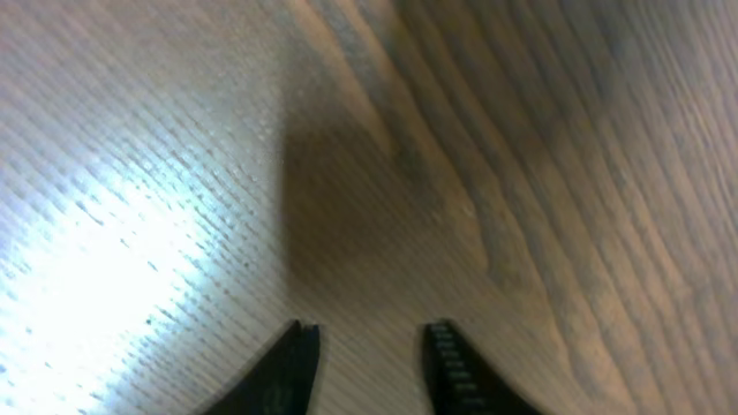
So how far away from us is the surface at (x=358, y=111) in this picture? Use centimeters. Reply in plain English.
The depth of the surface at (x=358, y=111) is 12.2 centimeters.
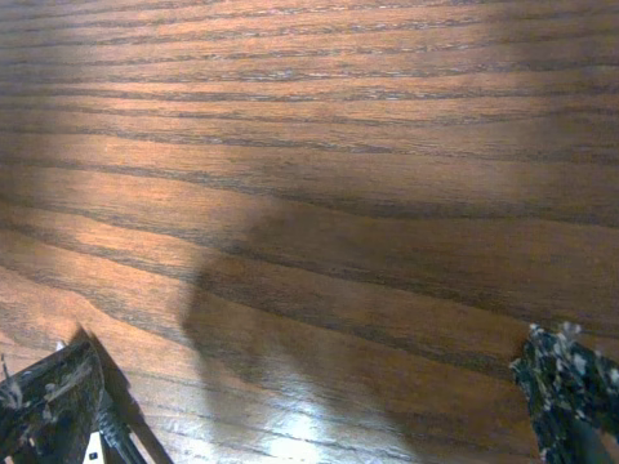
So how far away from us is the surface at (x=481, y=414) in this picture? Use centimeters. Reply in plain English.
The depth of the surface at (x=481, y=414) is 10.0 centimeters.
